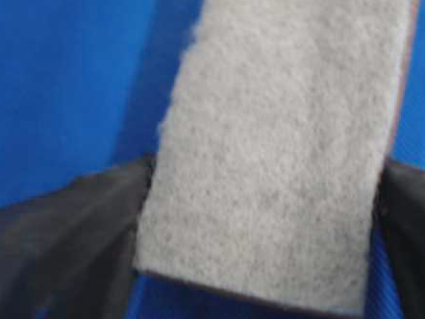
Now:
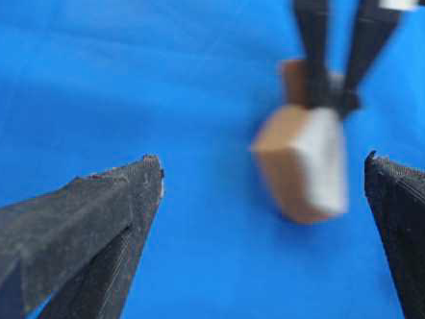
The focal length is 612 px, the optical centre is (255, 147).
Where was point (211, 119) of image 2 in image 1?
out of view
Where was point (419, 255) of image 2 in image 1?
on the gripper
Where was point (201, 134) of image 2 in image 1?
out of view
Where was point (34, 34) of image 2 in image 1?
out of view
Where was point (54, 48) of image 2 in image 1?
out of view
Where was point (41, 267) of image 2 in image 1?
on the gripper
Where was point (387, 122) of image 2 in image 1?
out of view
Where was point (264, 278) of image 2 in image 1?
out of view
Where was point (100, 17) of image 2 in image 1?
out of view
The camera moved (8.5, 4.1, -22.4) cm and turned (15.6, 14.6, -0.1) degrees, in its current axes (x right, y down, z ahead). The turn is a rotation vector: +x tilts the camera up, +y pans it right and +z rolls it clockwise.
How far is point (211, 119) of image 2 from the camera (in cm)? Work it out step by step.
In image 1: out of view, so can't triangulate
Depth by eye ≈ 38.4 cm
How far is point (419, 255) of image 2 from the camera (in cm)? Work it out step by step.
In image 1: it moves with the camera, so can't triangulate
Depth by eye ≈ 13.6 cm
